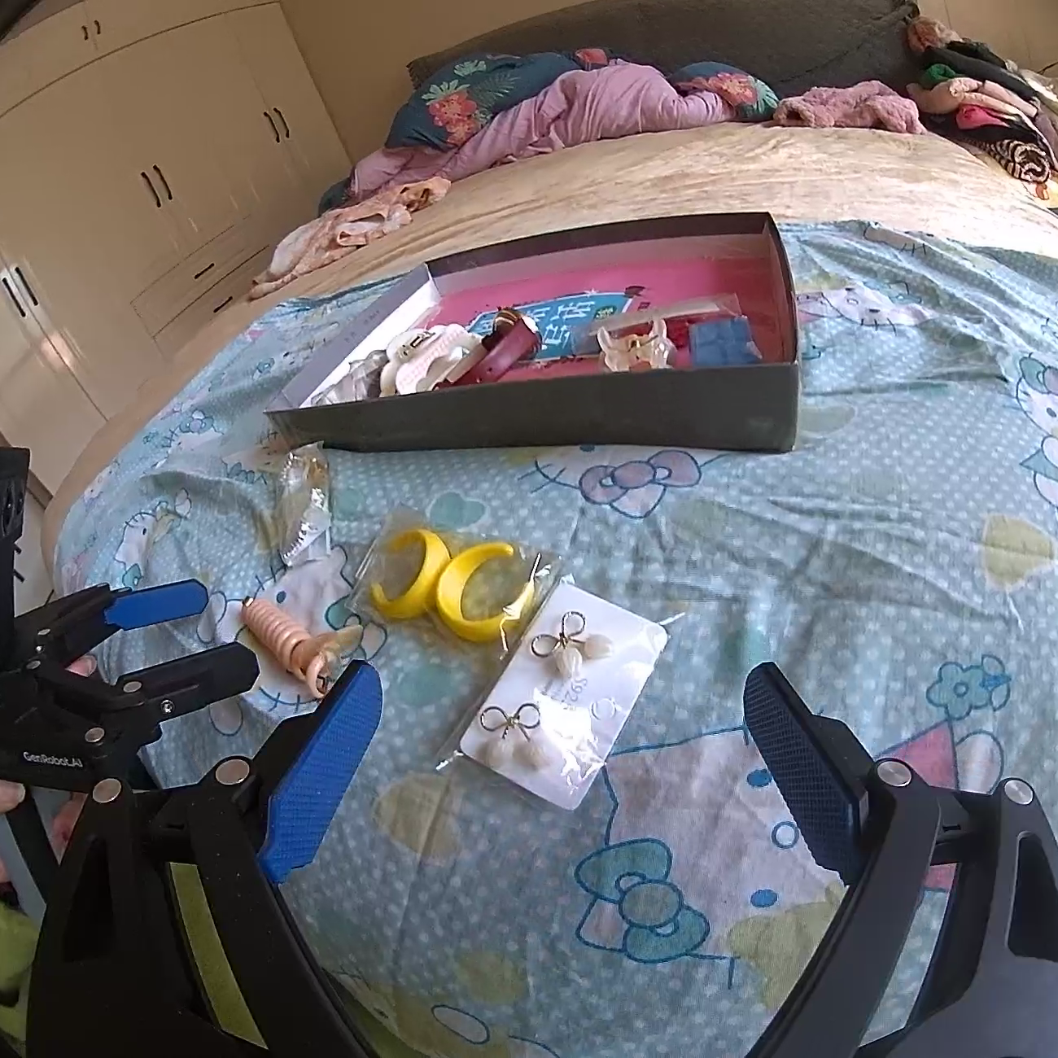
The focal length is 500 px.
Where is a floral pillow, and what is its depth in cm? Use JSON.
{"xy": [437, 123], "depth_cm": 102.2}
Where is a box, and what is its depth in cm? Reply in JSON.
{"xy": [745, 409], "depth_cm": 17.9}
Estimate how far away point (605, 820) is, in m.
0.125
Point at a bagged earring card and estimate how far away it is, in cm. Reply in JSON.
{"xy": [546, 729], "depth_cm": 13.8}
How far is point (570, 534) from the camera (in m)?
0.189
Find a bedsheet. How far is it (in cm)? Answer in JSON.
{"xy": [975, 560], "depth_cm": 12.7}
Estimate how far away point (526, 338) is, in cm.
25.2
